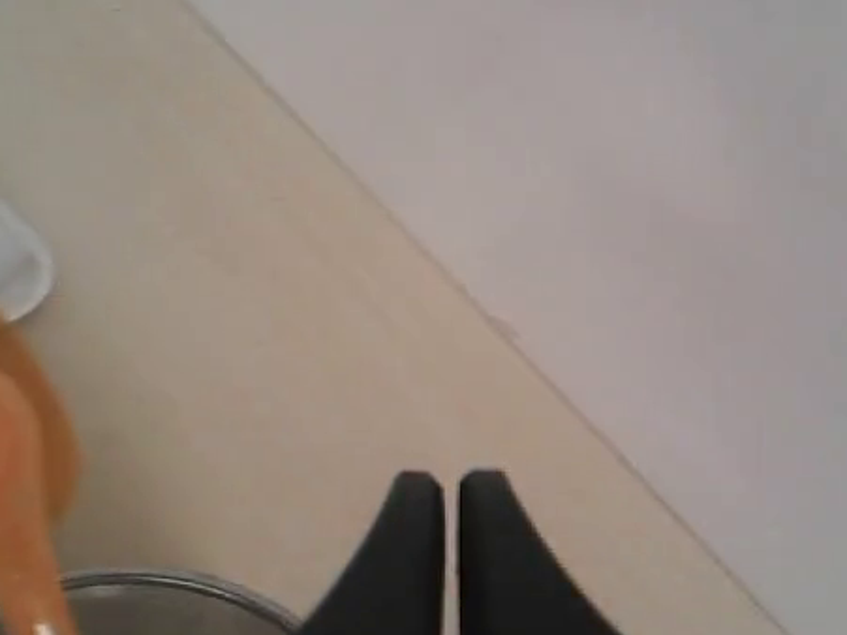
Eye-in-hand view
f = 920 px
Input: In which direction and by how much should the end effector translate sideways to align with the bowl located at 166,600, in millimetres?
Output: 111 millimetres left, more or less.
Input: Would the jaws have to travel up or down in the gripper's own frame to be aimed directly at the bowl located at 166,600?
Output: The gripper should go down.
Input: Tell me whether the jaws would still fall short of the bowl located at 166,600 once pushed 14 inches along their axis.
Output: Nope.
